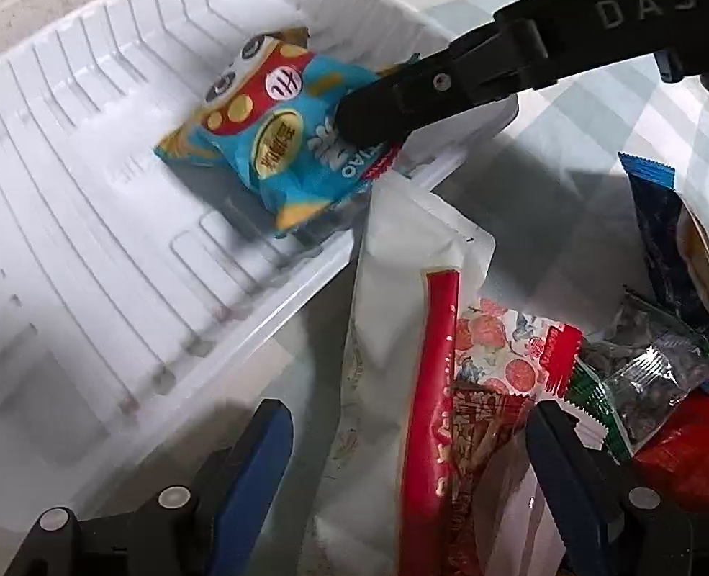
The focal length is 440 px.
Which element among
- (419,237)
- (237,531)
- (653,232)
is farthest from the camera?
(653,232)

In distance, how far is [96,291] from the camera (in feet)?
0.520

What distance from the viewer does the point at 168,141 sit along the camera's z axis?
18.1cm

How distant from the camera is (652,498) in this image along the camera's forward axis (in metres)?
0.063

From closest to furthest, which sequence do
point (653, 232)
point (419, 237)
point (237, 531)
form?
point (237, 531), point (419, 237), point (653, 232)

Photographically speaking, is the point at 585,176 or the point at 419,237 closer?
the point at 419,237

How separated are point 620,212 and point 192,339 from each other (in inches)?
9.19

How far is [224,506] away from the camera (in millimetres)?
74

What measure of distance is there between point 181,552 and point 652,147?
1.155 feet

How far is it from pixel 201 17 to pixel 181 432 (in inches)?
8.96

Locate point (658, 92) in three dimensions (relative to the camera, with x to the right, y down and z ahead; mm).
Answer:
(265, -183, 310)

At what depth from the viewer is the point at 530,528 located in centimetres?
10.3

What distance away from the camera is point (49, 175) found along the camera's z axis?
0.570ft

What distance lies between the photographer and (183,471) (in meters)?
0.139

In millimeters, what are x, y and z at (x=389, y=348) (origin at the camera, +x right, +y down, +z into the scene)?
(10, 17, 124)

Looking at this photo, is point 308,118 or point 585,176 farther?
point 585,176

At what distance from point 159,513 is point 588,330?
0.189 meters

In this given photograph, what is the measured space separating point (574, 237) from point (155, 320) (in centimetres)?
19.9

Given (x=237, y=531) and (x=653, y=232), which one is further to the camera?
(x=653, y=232)

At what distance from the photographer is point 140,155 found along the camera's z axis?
7.32 inches

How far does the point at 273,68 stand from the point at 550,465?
0.156 metres

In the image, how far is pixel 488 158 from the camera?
0.222 m

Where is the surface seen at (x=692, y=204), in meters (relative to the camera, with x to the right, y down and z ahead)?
(0.239, -0.064, 0.253)
